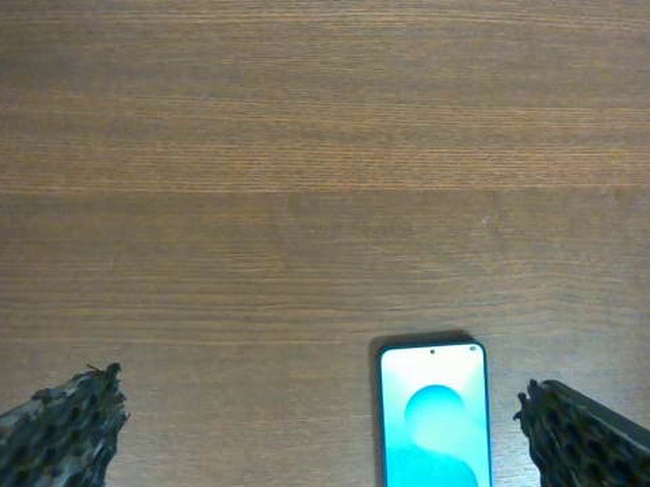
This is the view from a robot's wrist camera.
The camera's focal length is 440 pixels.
**Distance between the spot at pixel (263,95) and the spot at pixel (274,229) please
Give it in centimeters.**
9.3 cm

**Is the spot at pixel (443,198) more than 40 cm from where the picture was taken? Reply YES or NO.**
NO

**distance camera the spot at pixel (263,95)
Give it in centimeters.**
30.5 cm

**Give an estimate of the distance between the spot at pixel (302,367) and the spot at pixel (438,307). Give it in centimeters.**
10.4 cm

**Has the spot at pixel (274,229) got more than 13 cm of space between it and the camera? Reply YES or NO.**
YES

**Distance of the spot at pixel (438,307) from the lens, in centimeters?**
31.0 cm

**Estimate the distance that separates the spot at pixel (471,169) and the spot at pixel (140,77). Give it in centimeters.**
23.9 cm

**The spot at pixel (471,169) — depth, in centimeters?**
31.4 cm

